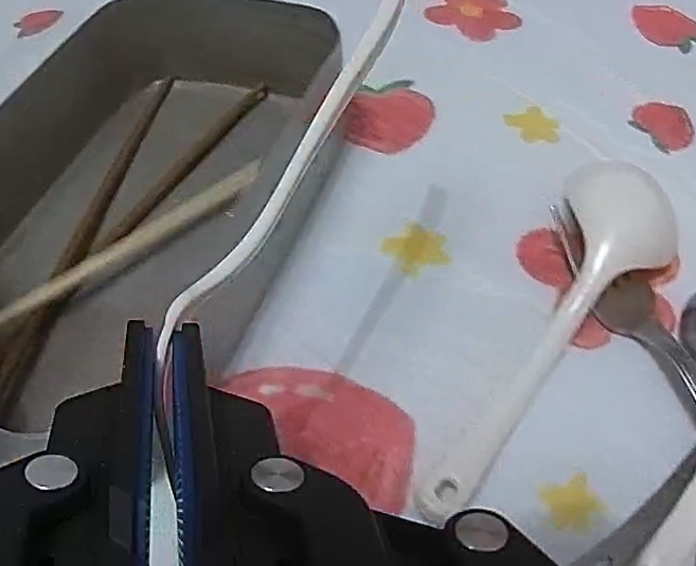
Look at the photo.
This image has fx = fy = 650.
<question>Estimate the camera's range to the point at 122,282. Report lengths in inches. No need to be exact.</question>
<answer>Approximately 10 in.</answer>
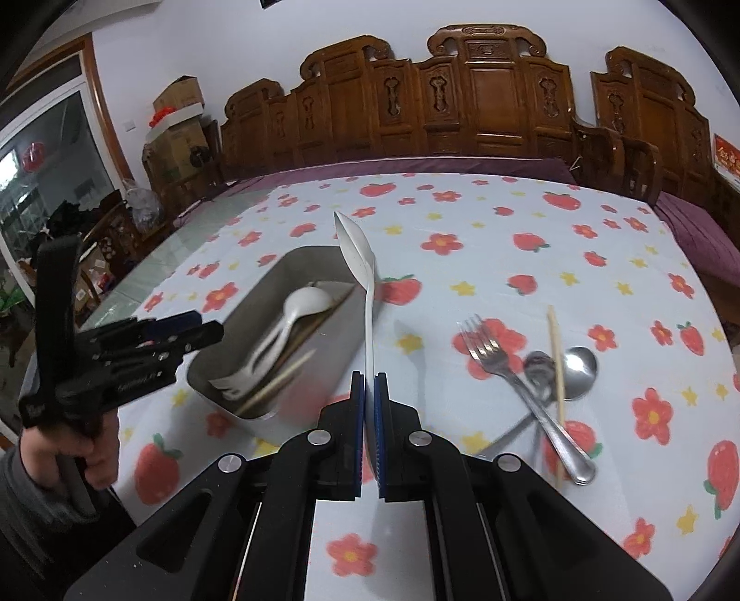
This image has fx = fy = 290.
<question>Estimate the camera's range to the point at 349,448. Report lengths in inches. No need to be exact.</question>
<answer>Approximately 3 in.</answer>
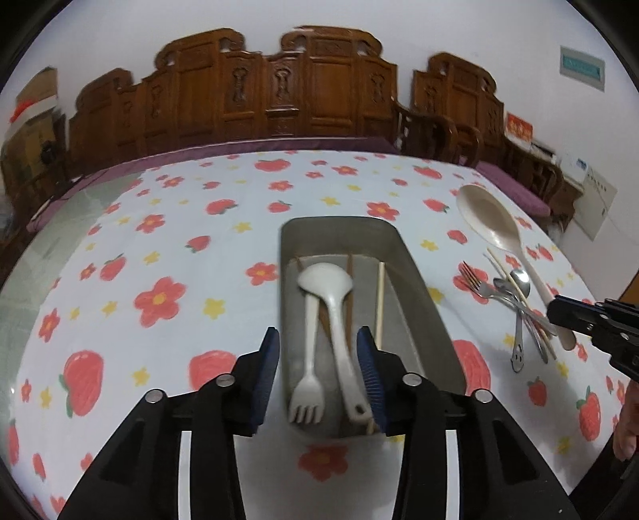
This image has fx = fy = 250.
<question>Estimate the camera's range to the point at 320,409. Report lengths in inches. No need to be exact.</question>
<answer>Approximately 6 in.</answer>
